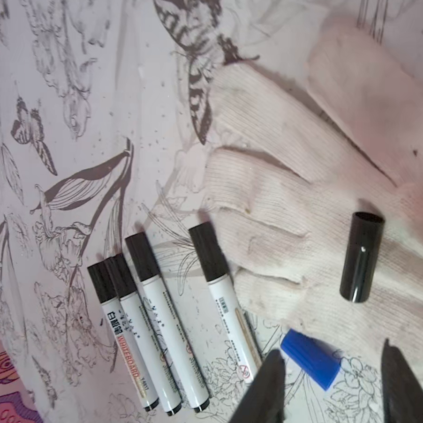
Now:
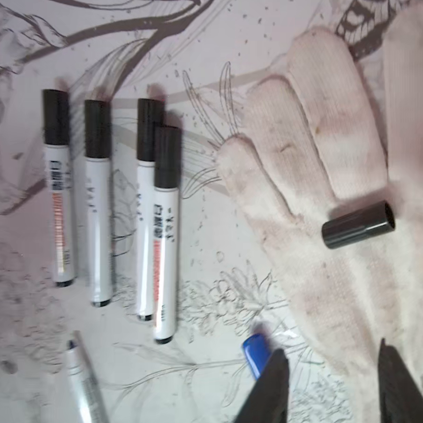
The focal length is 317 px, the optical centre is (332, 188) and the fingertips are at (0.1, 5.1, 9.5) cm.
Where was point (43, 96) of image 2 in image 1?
[89, 271]
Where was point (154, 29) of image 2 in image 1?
[119, 188]
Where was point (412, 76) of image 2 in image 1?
[250, 114]
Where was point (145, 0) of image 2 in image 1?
[108, 173]
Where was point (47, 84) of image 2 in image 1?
[93, 261]
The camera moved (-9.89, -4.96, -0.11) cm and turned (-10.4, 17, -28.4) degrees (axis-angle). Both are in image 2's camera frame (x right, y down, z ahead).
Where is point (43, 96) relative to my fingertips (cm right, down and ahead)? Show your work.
Same point in image 1: (89, 271)
Lens distortion: small
Corrected for the turn = (89, 271) rotated by (10.4, -17, 28.4) degrees = (-111, 33)
Disparity in x = -111 - 43 = -154 px
Pixels from centre = -111 - 332 = -443 px
Depth = (focal length * move right - pixels from centre * move ahead) / disparity = (317 * (-9.89) - (-443) * (-0.11)) / (-154) = (-3135.13 - 48.73) / (-154) = -3183.86 / (-154) = 20.7 cm
Right of the camera: about -18.9 cm
Down from the camera: about -5.6 cm
Offset = (right, down, depth) - fingertips = (-18.9, -5.6, 20.7) - (0.1, 5.1, 9.5) = (-19.0, -10.7, 11.2) cm
Would closing now pinch that exact spot? no
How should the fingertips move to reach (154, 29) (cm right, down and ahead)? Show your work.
Same point in image 1: (119, 188)
Lens distortion: small
Corrected for the turn = (119, 188) rotated by (10.4, -17, 28.4) degrees = (-17, -47)
Disparity in x = -17 - 154 = -171 px
Pixels from centre = -17 - 332 = -349 px
Depth = (focal length * move right - pixels from centre * move ahead) / disparity = (317 * (-9.89) - (-349) * (-0.11)) / (-171) = (-3135.13 - 38.39) / (-171) = -3173.52 / (-171) = 18.6 cm
Right of the camera: about -10.4 cm
Down from the camera: about -8.7 cm
Offset = (right, down, depth) - fingertips = (-10.4, -8.7, 18.6) - (0.1, 5.1, 9.5) = (-10.5, -13.8, 9.1) cm
Would closing now pinch that exact spot? no
